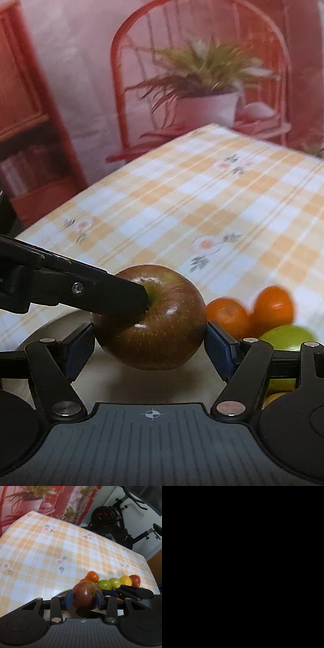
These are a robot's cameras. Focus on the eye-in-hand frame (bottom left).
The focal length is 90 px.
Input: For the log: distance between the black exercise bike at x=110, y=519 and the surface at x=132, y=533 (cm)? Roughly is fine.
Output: 45 cm
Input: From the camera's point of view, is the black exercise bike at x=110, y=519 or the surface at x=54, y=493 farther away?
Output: the black exercise bike at x=110, y=519
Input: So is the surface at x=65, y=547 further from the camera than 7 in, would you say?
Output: yes
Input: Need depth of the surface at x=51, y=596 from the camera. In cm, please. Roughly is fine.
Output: 21 cm
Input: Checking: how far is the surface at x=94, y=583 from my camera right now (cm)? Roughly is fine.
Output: 17 cm
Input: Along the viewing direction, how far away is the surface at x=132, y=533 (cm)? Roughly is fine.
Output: 130 cm
